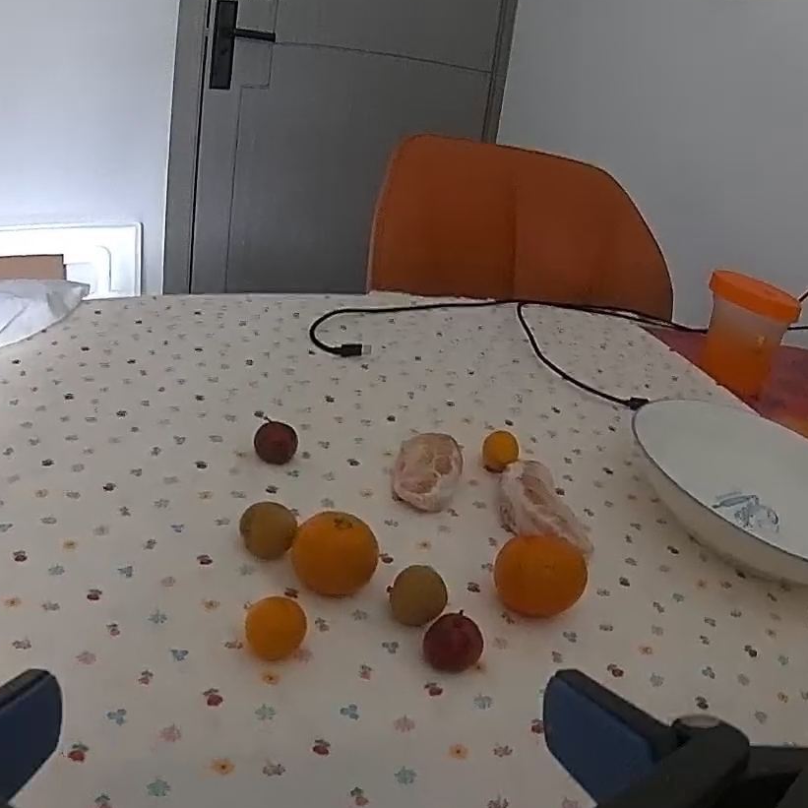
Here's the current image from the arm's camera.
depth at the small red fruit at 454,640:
29.4 centimetres
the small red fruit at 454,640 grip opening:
2.6 centimetres
